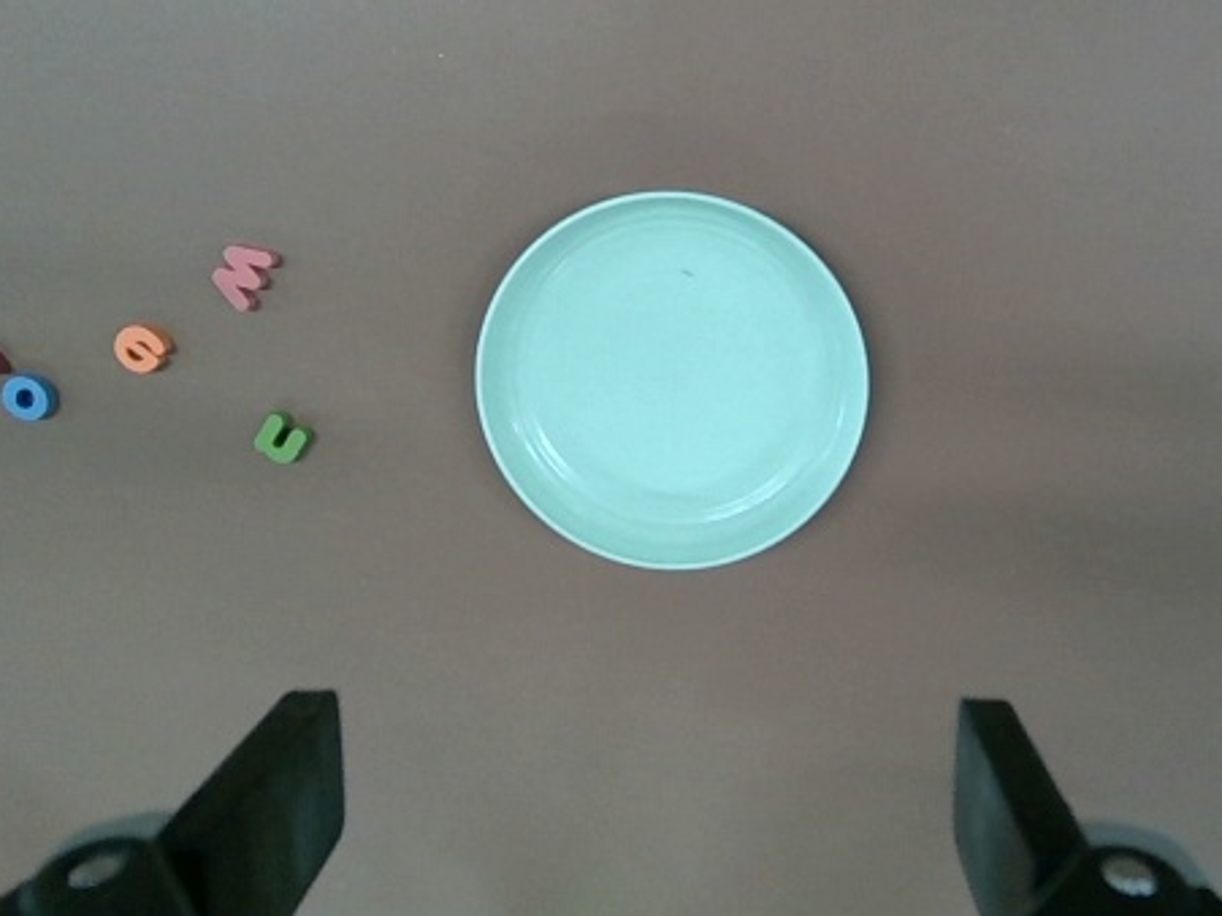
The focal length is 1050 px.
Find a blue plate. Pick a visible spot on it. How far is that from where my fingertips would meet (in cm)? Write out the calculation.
Where the fingertips would meet: at (658, 722), depth ≈ 16.4 cm
Blue plate: at (670, 369), depth ≈ 55.0 cm
Forward = object depth − fingertip depth = 55.0 − 16.4 = 38.6 cm
Right of the fingertips ≈ -1.9 cm
Down from the fingertips ≈ -4.4 cm
Total distance = √(forward² + right² + down²) = √(38.6² + (-1.9)² + (-4.4)²) = 38.9 cm
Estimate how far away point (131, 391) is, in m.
0.57
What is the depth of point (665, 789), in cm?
61.2
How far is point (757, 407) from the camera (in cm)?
55.1
